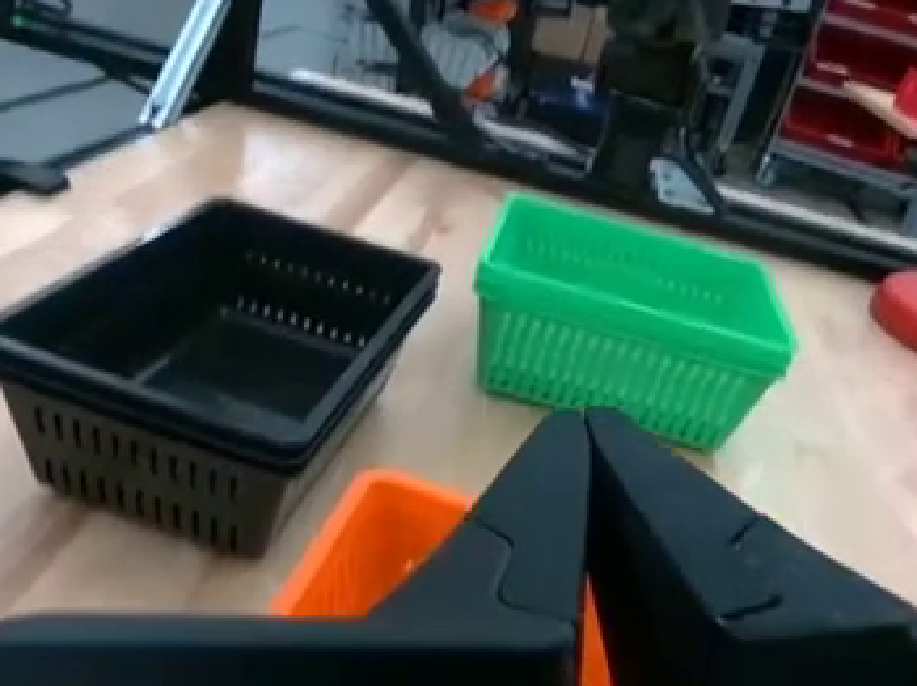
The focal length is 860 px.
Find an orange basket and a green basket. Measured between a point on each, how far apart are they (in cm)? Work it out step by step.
Orange basket: pixel (396, 514), depth ≈ 23.5 cm
Green basket: pixel (635, 325), depth ≈ 38.1 cm
Offset across the image ≈ 10.1 cm
Depth offset = 38.1 - 23.5 = 14.6 cm
Total distance = sqrt(offset across the image^2 + depth offset^2) = sqrt(10.1^2 + 14.6^2) = 17.8 cm
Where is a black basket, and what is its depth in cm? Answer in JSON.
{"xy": [192, 365], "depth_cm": 36.7}
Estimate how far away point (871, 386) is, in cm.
53.0
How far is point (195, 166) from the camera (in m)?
0.592
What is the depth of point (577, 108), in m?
3.776
